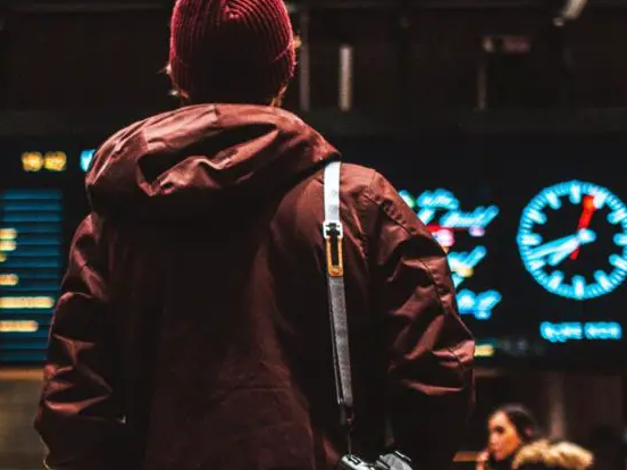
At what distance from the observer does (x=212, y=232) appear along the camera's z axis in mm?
1615

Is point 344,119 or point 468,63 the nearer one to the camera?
point 344,119

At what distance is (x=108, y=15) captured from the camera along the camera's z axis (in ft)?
21.7

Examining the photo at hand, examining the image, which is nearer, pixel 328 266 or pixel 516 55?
pixel 328 266

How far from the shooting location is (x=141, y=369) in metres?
1.63

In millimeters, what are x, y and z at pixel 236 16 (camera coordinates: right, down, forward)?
(-100, -286, 1647)

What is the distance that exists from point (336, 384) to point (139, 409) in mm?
268

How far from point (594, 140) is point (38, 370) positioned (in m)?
2.41

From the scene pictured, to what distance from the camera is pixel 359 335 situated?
1.60 metres

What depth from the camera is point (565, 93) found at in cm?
628

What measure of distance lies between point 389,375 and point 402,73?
15.1 ft

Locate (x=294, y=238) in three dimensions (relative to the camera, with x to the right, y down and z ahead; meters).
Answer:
(-0.02, 0.01, 1.61)

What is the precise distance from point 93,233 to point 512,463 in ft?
10.6

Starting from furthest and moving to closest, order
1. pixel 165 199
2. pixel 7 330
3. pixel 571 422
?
pixel 571 422 > pixel 7 330 > pixel 165 199

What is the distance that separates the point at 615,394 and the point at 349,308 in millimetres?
6337

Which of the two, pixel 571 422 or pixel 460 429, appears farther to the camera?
pixel 571 422

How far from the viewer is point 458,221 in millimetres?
5061

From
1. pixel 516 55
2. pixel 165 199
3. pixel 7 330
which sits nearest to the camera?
pixel 165 199

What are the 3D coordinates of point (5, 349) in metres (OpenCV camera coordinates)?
(-1.21, 0.45, 4.91)

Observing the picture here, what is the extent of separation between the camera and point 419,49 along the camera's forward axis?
6.73 meters

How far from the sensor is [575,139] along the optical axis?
16.9 feet

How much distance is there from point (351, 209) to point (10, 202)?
3.62m

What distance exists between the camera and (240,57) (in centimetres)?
167
